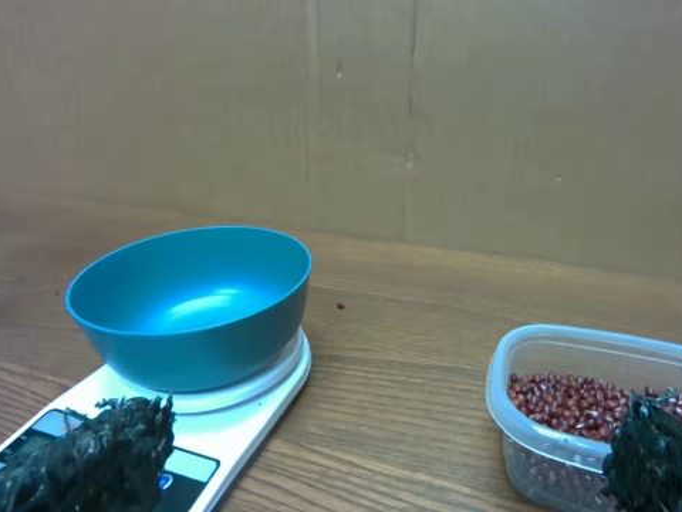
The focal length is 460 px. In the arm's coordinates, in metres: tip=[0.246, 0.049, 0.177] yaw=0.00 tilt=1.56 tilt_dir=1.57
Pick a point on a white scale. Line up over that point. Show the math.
White scale: at (226, 418)
Spot straight below the gripper: below the picture
Gap right in the picture ≈ -0.112 m
Gap up in the picture ≈ 0.163 m
Picture right, in the arm's axes = (cos(yaw), sin(yaw)) = (cos(0.00), sin(0.00)) = (1.000, 0.000)
Picture up, in the arm's axes = (-sin(yaw), cos(yaw)) = (0.000, 1.000)
Move = gap right × picture right + gap up × picture up = -0.112 × (1.000, 0.000) + 0.163 × (0.000, 1.000) = (-0.112, 0.163) m
New position = tip + move = (0.246, 0.049) + (-0.112, 0.163) = (0.134, 0.212) m
Distance to move = √((-0.112)² + 0.163²) = 0.198 m
Lined up before the move (within 0.02 m)? 0.198 ≥ 0.02, so no
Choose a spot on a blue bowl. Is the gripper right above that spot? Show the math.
Blue bowl: at (185, 303)
Spot straight below the gripper: below the picture
Gap right in the picture ≈ -0.181 m
Gap up in the picture ≈ 0.270 m
Picture right, in the arm's axes = (cos(yaw), sin(yaw)) = (cos(0.00), sin(0.00)) = (1.000, 0.000)
Picture up, in the arm's axes = (-sin(yaw), cos(yaw)) = (0.000, 1.000)
Move = gap right × picture right + gap up × picture up = -0.181 × (1.000, 0.000) + 0.270 × (0.000, 1.000) = (-0.181, 0.270) m
New position = tip + move = (0.246, 0.049) + (-0.181, 0.270) = (0.065, 0.319) m
Distance to move = √((-0.181)² + 0.270²) = 0.325 m
Lined up (within 0.02 m)? 0.325 ≥ 0.02, so no
